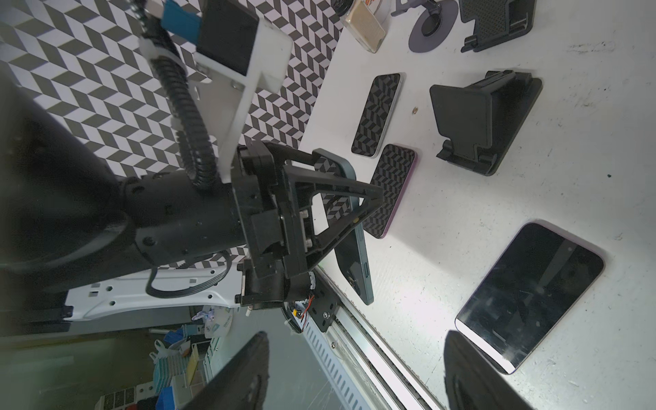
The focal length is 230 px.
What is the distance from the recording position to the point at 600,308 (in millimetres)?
206

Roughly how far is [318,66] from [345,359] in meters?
0.633

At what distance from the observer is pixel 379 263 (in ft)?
1.242

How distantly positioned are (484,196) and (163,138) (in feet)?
1.954

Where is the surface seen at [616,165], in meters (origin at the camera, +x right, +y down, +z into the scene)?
(0.250, -0.045, 0.213)

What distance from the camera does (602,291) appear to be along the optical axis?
20.7cm

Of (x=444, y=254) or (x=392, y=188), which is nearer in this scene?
(x=444, y=254)

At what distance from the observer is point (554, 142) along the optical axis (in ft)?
0.811

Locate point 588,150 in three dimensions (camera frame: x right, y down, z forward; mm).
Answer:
(239, -61, 228)

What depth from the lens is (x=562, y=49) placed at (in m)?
0.255

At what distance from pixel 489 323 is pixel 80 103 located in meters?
0.679

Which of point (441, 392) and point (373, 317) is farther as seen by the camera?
point (373, 317)

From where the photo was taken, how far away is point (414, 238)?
342 mm

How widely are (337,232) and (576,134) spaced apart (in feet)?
0.873

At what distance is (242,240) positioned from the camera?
170mm

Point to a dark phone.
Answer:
(351,257)

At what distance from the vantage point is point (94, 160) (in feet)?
0.383

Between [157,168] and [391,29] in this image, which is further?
[157,168]
